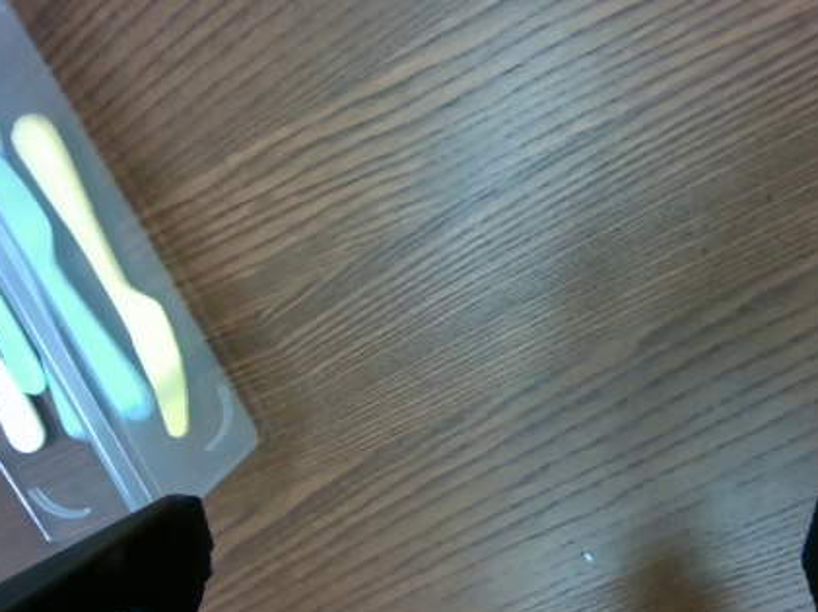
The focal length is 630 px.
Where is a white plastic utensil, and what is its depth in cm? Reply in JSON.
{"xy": [12, 408], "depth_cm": 34.5}
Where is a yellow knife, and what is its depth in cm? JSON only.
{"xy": [34, 135], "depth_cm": 30.6}
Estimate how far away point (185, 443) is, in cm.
33.9
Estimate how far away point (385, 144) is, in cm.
29.4
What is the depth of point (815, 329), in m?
0.276
